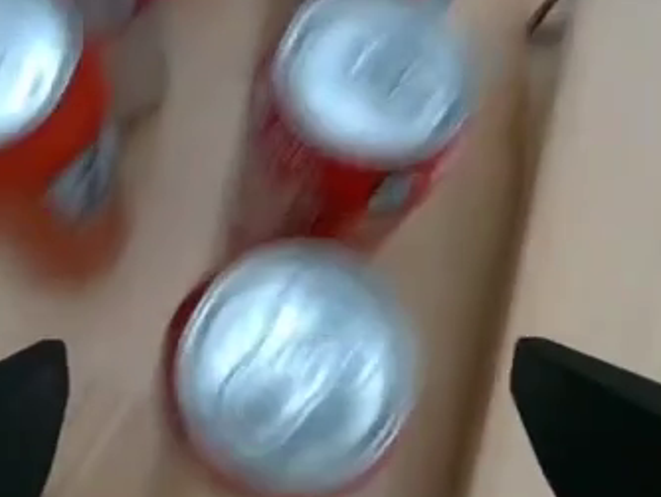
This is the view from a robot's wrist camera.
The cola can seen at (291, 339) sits 0.148 m from the camera.
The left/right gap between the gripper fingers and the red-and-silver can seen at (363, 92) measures 0.023 m right.
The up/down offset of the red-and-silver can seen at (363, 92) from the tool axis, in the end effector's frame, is 0.035 m up.
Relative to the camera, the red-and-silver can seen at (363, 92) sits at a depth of 0.173 m.
